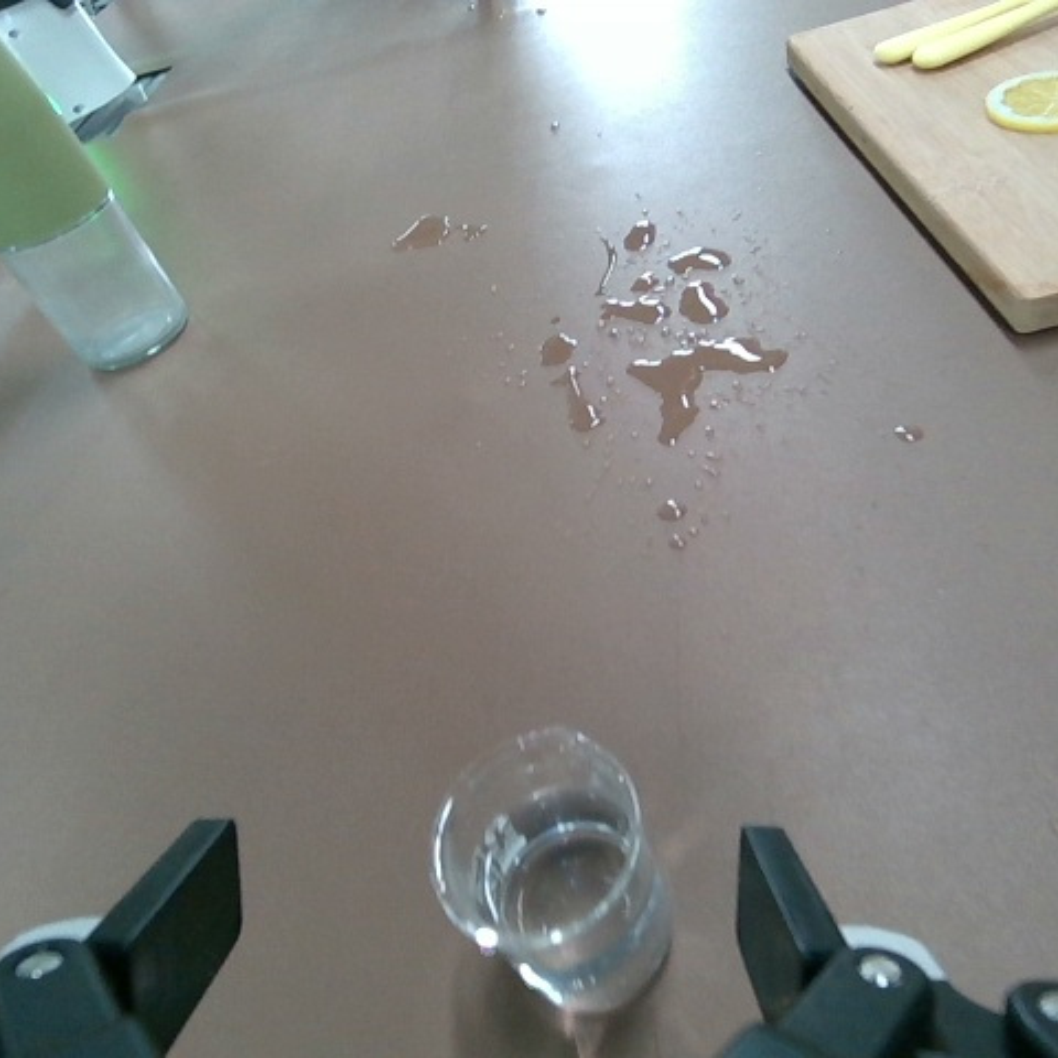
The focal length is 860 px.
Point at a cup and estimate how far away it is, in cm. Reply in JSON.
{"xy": [547, 871], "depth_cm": 24.0}
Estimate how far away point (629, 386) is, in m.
0.378
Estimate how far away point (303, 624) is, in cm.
33.1
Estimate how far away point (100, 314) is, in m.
0.489
